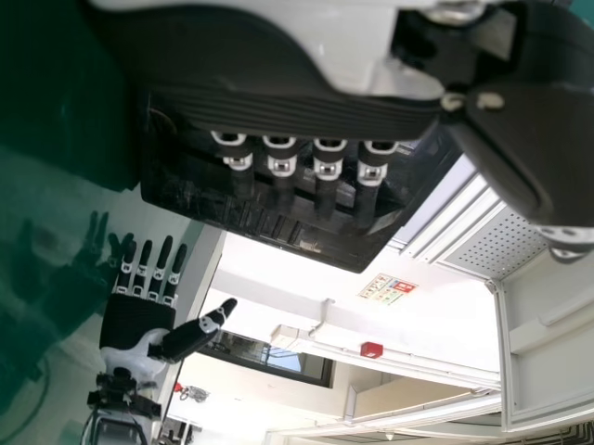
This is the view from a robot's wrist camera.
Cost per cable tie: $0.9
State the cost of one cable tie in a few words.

$0.9 per cable tie

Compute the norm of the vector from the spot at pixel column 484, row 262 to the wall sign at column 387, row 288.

30.3 cm

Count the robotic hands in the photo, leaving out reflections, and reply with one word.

Two

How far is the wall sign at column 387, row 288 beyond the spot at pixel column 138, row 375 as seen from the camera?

72.9 cm

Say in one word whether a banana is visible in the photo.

No

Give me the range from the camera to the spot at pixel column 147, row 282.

38.5 cm

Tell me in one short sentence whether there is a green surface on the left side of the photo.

Yes, there is a green surface on the left side.

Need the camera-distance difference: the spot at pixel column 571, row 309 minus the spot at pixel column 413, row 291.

-39.3 cm

